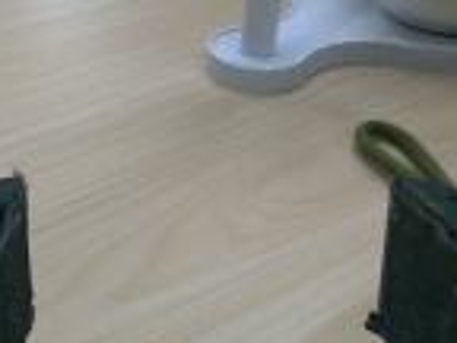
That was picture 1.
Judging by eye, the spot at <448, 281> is 0.088 m from the camera.
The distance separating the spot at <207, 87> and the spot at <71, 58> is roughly 0.086 m.
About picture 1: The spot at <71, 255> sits 0.271 m from the camera.
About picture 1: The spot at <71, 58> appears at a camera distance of 0.405 m.
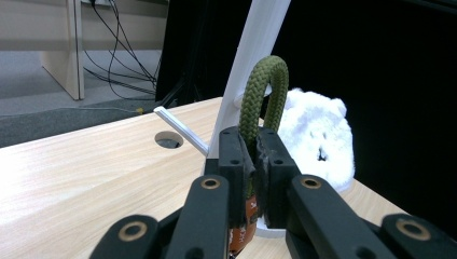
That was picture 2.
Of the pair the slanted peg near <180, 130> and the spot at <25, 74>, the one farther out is the spot at <25, 74>.
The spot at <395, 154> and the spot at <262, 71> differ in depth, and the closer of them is the spot at <262, 71>.
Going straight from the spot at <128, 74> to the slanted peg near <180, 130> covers 1.868 m.
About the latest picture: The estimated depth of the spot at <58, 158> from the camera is 0.298 m.
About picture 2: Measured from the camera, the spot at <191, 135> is 0.174 m away.
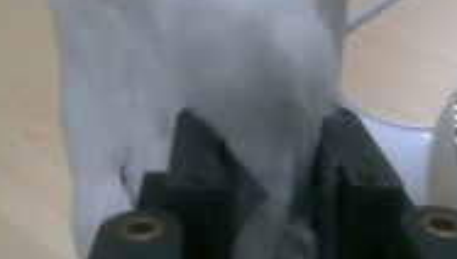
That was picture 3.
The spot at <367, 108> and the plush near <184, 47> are 0.290 m apart.
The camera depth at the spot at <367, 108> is 0.358 m.
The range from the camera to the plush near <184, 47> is 0.086 m.
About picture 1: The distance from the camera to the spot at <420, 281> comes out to 0.095 m.
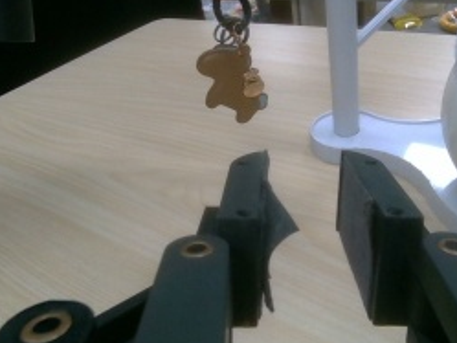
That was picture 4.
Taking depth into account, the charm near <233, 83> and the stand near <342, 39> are 0.079 m apart.
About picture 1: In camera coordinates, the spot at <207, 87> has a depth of 0.388 m.
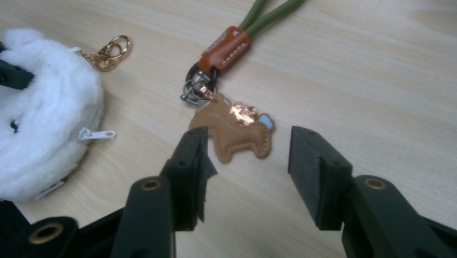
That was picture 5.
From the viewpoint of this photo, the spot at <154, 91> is 0.185 m away.
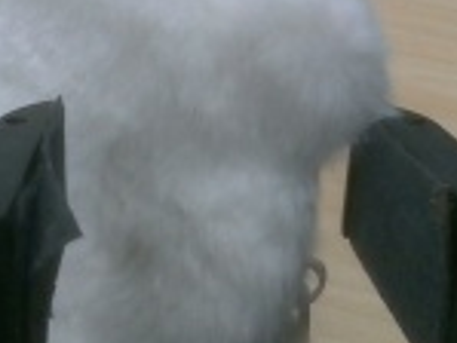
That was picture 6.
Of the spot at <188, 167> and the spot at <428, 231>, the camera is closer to the spot at <428, 231>.
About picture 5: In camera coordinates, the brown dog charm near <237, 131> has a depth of 0.151 m.
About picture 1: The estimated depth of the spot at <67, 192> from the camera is 0.303 m.
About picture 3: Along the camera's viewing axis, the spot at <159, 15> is 0.090 m out.
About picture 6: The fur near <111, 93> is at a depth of 0.113 m.
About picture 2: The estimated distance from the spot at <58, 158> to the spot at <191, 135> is 0.230 m.
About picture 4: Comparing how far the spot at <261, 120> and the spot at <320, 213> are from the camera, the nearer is the spot at <320, 213>.
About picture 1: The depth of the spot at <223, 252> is 0.280 m.
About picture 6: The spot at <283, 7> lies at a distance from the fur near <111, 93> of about 0.033 m.
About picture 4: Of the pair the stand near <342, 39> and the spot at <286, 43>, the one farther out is the spot at <286, 43>.
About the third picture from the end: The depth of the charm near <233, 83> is 0.248 m.
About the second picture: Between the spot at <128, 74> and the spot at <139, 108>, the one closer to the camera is the spot at <139, 108>.
